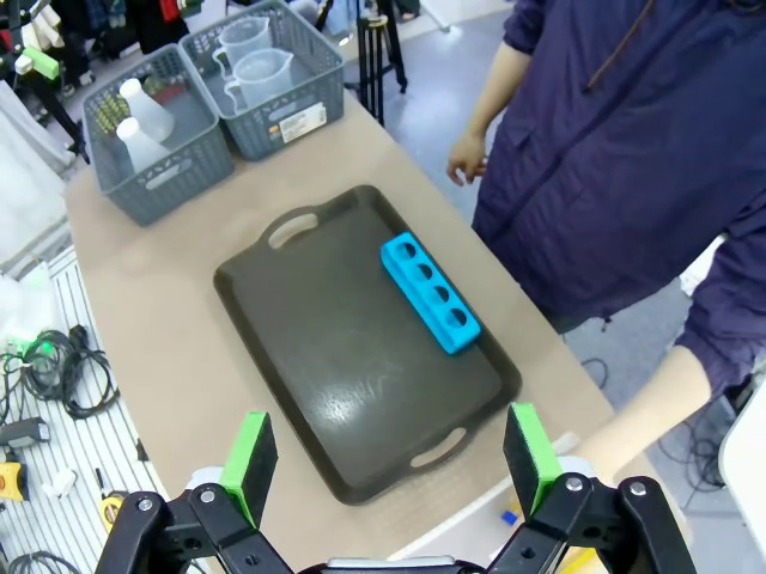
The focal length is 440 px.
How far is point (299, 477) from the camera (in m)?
0.533
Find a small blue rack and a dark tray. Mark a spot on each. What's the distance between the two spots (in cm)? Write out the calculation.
Small blue rack: at (415, 274), depth ≈ 58.0 cm
Dark tray: at (371, 394), depth ≈ 56.8 cm
Offset across the image ≈ 17.0 cm
Depth offset = 58.0 - 56.8 = 1.2 cm
Distance = sqrt(offset across the image^2 + depth offset^2) = sqrt(17.0^2 + 1.2^2) = 17.0 cm
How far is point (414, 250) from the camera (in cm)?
58.8
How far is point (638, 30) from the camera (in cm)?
34.2
